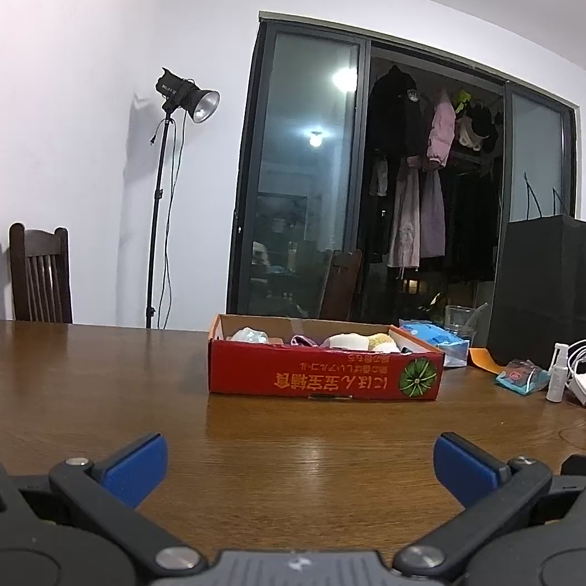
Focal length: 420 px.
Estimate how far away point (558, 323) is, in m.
0.683
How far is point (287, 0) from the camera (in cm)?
186.2
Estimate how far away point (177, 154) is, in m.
1.949
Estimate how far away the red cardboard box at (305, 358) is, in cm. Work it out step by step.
True size: about 32.0 cm
Edges: (208, 353), (442, 365)
Size in pixels = sqrt((442 - 208)^2 + (365 - 353)^2) = 234 px
Distance from the camera = focal length * true size / size in pixels = 420 * 32.0 / 234 = 57.4 cm
